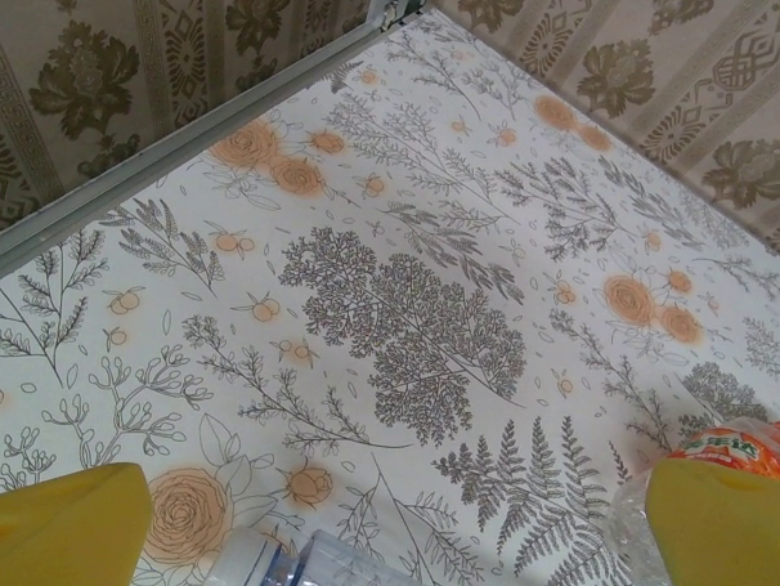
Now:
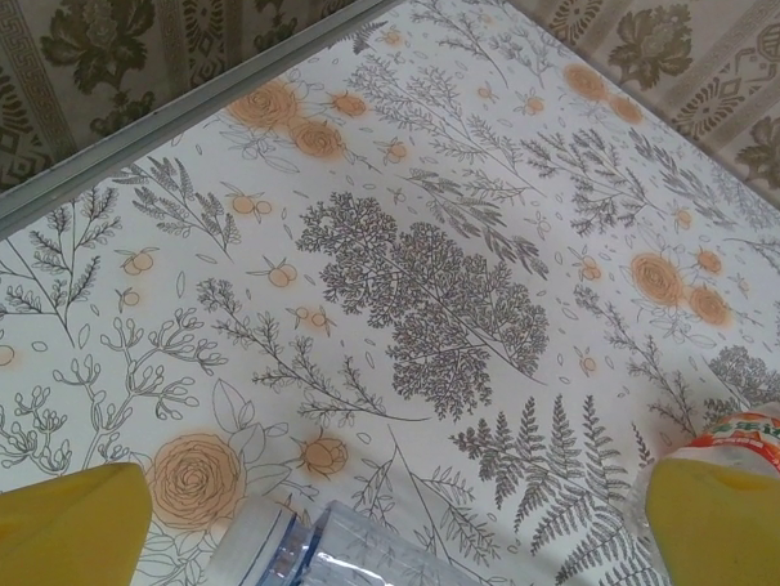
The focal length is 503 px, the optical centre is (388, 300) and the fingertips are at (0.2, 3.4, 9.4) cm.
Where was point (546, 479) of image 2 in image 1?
[527, 501]
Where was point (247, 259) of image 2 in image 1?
[231, 295]
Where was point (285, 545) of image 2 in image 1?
[270, 575]
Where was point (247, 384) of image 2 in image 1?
[233, 417]
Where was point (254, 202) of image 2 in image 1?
[237, 240]
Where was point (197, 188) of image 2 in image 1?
[182, 228]
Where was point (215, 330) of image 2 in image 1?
[201, 365]
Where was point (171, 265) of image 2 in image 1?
[157, 304]
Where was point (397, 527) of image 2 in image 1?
[382, 554]
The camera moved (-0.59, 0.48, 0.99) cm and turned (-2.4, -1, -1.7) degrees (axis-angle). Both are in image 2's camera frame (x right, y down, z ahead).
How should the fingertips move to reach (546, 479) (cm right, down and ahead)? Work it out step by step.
In image 1: (527, 501)
Lens distortion: small
With the camera's turn undone = (527, 501) rotated by (2.4, 1, 1.7) degrees = (529, 482)
Parallax in x = 529 - 546 = -17 px
Pixels from centre = 529 - 388 = 141 px
Depth = (focal length * move right - pixels from centre * move ahead) / parallax = (503 * (-0.59) - 141 * 0.99) / (-17) = (-296.77 - 139.59) / (-17) = -436.36 / (-17) = 25.7 cm
Right of the camera = (x - centre x) * depth / focal length = (546 - 388) * 25.7 / 503 = 8.1 cm
Down from the camera = (y - centre y) * depth / focal length = (479 - 300) * 25.7 / 503 = 9.1 cm
Offset = (right, down, depth) - fingertips = (8.1, 9.1, 25.7) - (0.2, 3.4, 9.4) = (7.9, 5.7, 16.3) cm
Between the fingers? no
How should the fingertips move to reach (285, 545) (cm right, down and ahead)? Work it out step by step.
In image 1: (270, 575)
Lens distortion: small
With the camera's turn undone = (270, 575) rotated by (2.4, 1, 1.7) degrees = (274, 544)
Parallax in x = 274 - 285 = -11 px
Pixels from centre = 274 - 388 = -114 px
Depth = (focal length * move right - pixels from centre * move ahead) / parallax = (503 * (-0.59) - (-114) * 0.99) / (-11) = (-296.77 - (-112.86)) / (-11) = -183.91 / (-11) = 16.7 cm
Right of the camera = (x - centre x) * depth / focal length = (285 - 388) * 16.7 / 503 = -3.4 cm
Down from the camera = (y - centre y) * depth / focal length = (545 - 300) * 16.7 / 503 = 8.1 cm
Offset = (right, down, depth) - fingertips = (-3.4, 8.1, 16.7) - (0.2, 3.4, 9.4) = (-3.6, 4.7, 7.3) cm
Between the fingers? no
